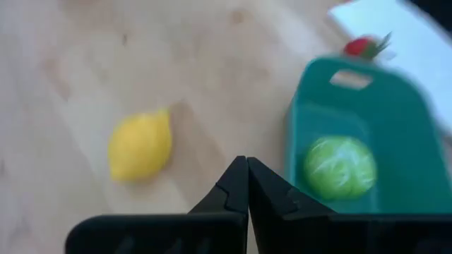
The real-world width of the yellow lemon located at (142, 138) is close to 4.1 centimetres.
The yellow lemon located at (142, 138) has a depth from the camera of 14.9 centimetres.
